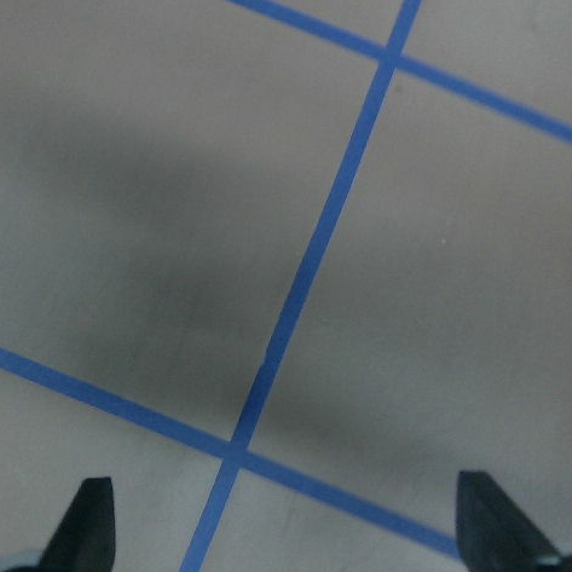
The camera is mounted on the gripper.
Along where the gripper points, the separation between its tips and the blue tape grid located at (237, 457) is 16.1 centimeters.
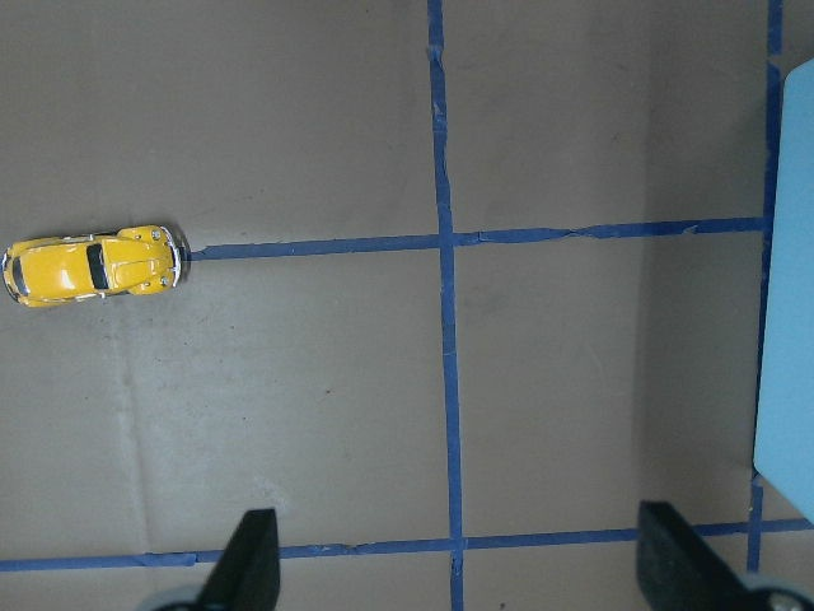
Along where the gripper points, the separation between its tips and the car is 24.2 centimeters.
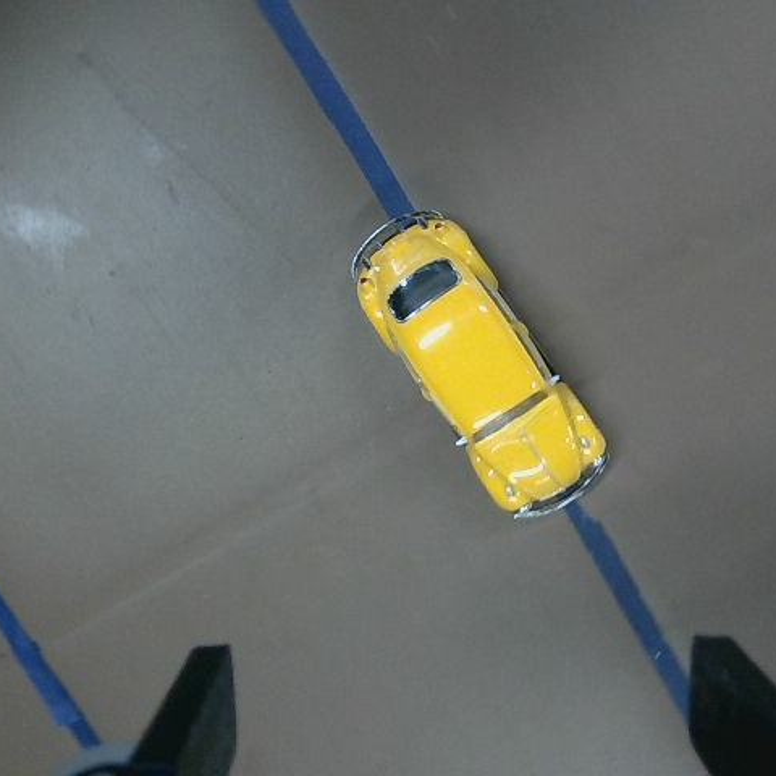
Along where the gripper points, the separation between its tips and the car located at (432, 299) is 11.1 centimeters.
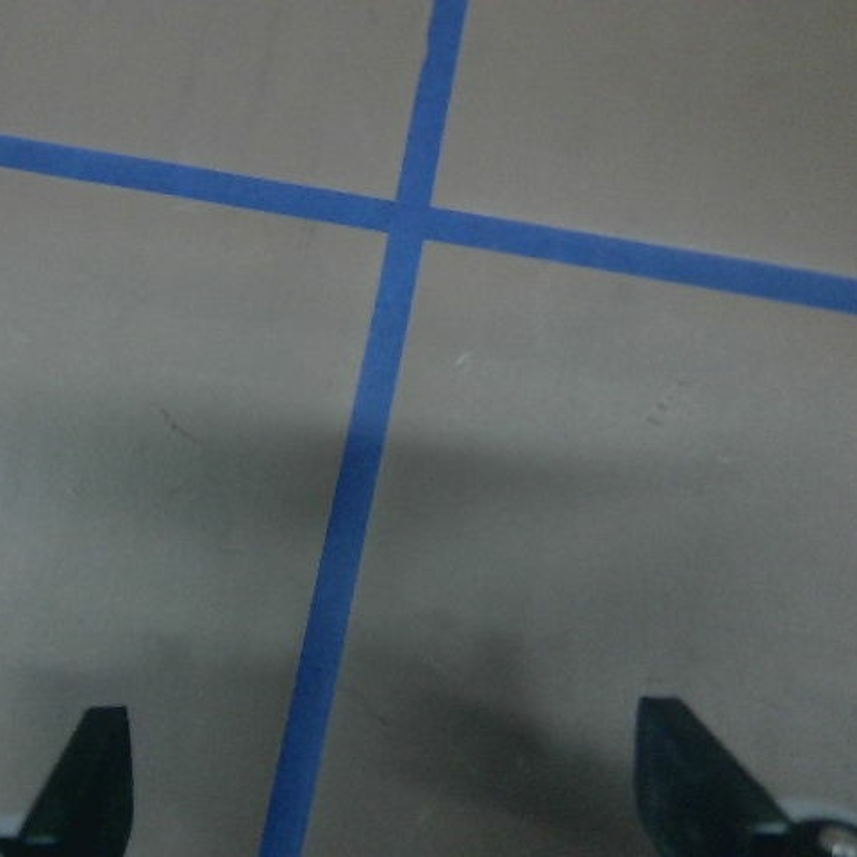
Along where the gripper points, the separation between its tips and the blue tape grid located at (407, 218) is 8.6 centimeters.
